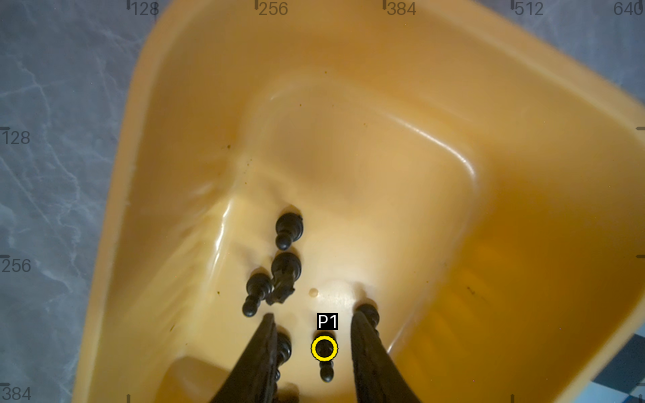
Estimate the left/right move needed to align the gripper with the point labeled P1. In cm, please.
0.8 cm right
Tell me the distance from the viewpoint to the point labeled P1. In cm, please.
roughly 14.4 cm
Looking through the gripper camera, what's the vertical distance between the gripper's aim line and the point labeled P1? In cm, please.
5.8 cm down
